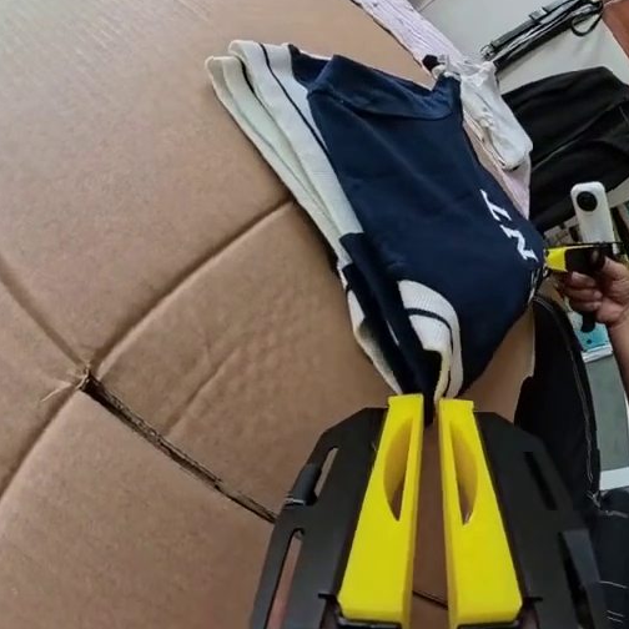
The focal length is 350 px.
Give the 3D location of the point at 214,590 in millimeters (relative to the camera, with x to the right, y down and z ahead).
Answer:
(-68, 147, 158)

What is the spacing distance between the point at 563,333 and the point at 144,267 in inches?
26.42

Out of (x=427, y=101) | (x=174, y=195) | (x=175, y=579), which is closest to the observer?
(x=175, y=579)

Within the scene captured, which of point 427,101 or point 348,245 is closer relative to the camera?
point 348,245

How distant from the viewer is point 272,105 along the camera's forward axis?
0.31 meters

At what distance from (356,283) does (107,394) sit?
0.610ft

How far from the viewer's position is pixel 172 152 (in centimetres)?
27.4

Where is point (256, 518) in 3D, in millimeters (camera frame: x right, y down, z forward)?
(-42, 120, 192)

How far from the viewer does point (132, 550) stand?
149mm

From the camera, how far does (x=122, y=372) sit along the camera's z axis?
197 mm

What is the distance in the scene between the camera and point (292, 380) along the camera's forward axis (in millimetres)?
255

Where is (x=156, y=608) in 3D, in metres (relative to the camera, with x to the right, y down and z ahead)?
(-0.098, 0.143, 0.138)

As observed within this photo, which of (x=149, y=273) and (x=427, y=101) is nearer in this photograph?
(x=149, y=273)

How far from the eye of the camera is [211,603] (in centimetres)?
15.3

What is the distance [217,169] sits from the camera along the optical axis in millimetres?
294

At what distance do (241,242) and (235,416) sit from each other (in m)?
0.13

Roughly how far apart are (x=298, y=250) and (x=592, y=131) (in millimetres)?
2131

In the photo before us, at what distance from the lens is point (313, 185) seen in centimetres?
30.1

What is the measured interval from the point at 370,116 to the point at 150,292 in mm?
270

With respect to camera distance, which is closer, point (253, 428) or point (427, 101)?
point (253, 428)

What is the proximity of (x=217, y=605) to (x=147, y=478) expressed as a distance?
81 mm

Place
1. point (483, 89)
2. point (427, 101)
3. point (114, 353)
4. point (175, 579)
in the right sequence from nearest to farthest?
point (175, 579) → point (114, 353) → point (427, 101) → point (483, 89)

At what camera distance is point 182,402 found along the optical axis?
21.0 cm
